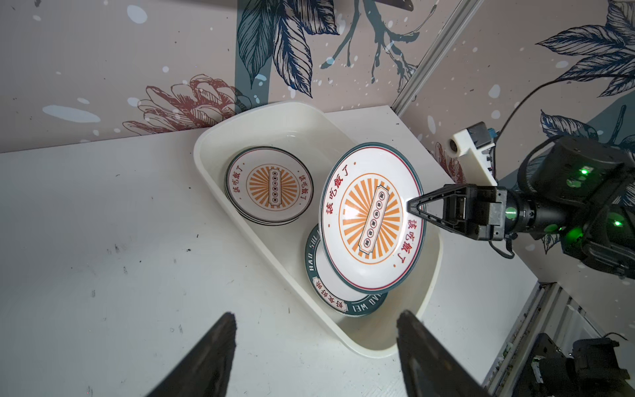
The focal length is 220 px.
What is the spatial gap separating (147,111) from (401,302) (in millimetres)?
593

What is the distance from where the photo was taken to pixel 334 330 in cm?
29.8

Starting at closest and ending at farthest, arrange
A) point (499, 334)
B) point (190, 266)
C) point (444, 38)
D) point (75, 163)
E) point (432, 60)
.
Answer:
point (190, 266) → point (75, 163) → point (499, 334) → point (444, 38) → point (432, 60)

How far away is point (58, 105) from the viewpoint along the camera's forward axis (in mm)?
361

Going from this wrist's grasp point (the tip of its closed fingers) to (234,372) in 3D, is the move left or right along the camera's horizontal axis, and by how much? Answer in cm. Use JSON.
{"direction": "left", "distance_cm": 11.3}

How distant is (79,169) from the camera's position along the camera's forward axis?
1.253 ft

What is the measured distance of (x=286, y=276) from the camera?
313 mm

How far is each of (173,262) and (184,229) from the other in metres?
0.055

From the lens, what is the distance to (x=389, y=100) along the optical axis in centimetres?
87.2

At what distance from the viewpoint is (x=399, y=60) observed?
2.369 feet

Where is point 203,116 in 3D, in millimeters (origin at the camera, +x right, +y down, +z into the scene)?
(-257, -165, 514)

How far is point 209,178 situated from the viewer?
0.352 metres

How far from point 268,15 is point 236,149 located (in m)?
0.251

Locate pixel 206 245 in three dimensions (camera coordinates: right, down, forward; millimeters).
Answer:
(-188, 84, 386)

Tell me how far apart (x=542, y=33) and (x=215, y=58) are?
0.768 meters

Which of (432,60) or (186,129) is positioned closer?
(186,129)

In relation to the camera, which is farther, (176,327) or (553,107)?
(553,107)

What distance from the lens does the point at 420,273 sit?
17.06 inches

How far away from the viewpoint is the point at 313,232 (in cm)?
43.9

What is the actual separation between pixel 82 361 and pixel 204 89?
1.466ft

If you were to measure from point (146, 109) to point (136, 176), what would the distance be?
0.421 feet

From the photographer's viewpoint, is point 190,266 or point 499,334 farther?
point 499,334

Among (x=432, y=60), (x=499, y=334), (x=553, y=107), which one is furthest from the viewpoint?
(x=432, y=60)

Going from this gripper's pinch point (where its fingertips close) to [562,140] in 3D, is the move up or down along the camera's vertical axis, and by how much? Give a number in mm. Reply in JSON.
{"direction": "up", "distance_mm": 111}

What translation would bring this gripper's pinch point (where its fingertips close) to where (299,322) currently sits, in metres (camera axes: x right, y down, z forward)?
(-0.027, 0.149, 0.278)

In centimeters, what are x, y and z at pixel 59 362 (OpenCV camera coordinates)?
(-30.4, 18.7, 26.4)

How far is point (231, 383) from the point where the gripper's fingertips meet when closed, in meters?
0.307
